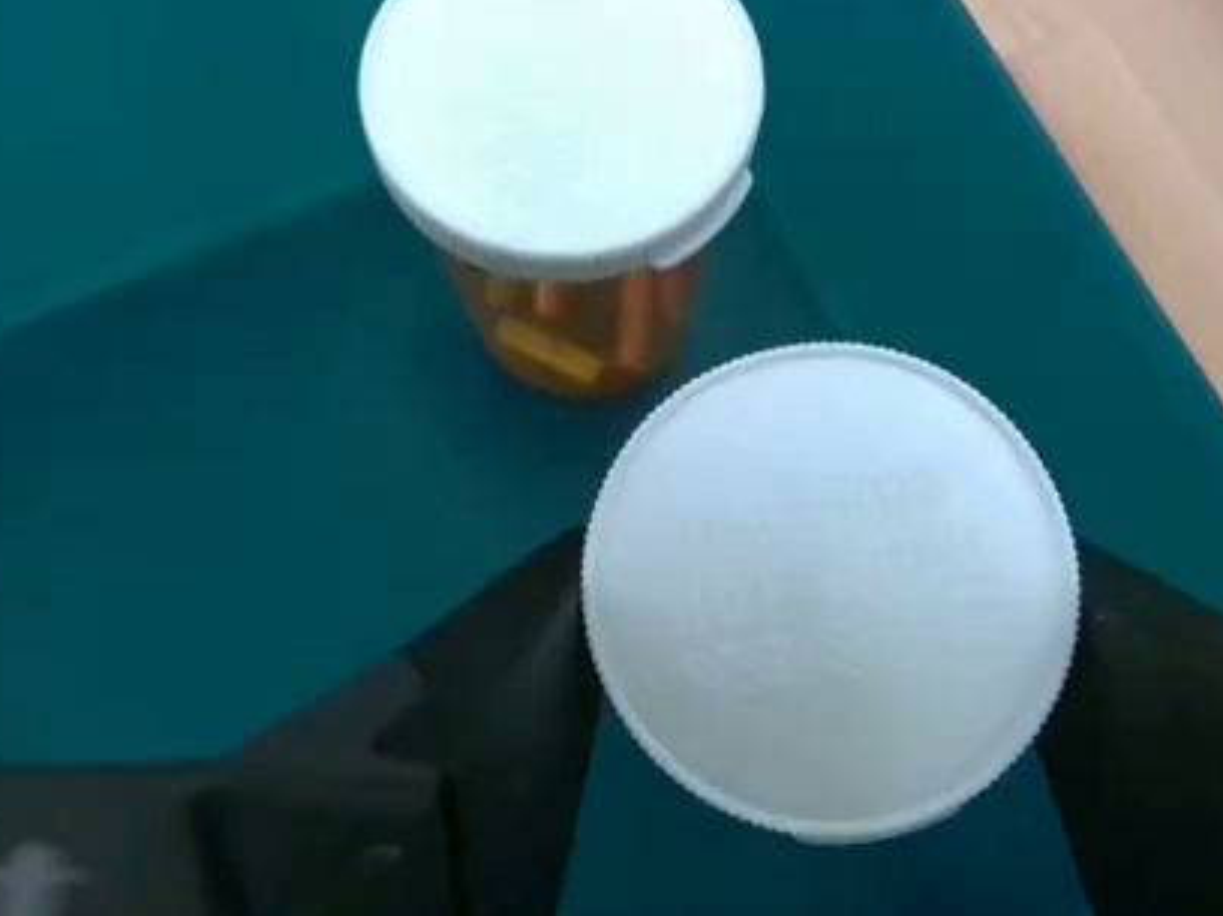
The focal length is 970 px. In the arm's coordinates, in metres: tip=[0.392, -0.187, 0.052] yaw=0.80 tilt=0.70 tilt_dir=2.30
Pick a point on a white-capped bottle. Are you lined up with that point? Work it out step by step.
White-capped bottle: pixel (830, 593)
Spot straight below the gripper: (783, 556)
Gap right in the picture ≈ 0.001 m
Gap up in the picture ≈ -0.008 m
Picture right, in the arm's axes = (cos(yaw), sin(yaw)) = (cos(0.80), sin(0.80)) = (0.697, 0.717)
Picture up, in the arm's axes = (-sin(yaw), cos(yaw)) = (-0.717, 0.697)
Move = gap right × picture right + gap up × picture up = 0.001 × (0.697, 0.717) + (-0.008) × (-0.717, 0.697) = (0.006, -0.005) m
New position = tip + move = (0.392, -0.187) + (0.006, -0.005) = (0.398, -0.192) m
Length of the move = √(0.006² + (-0.005)²) = 0.008 m
Lined up (within 0.02 m)? 0.008 < 0.02, so yes
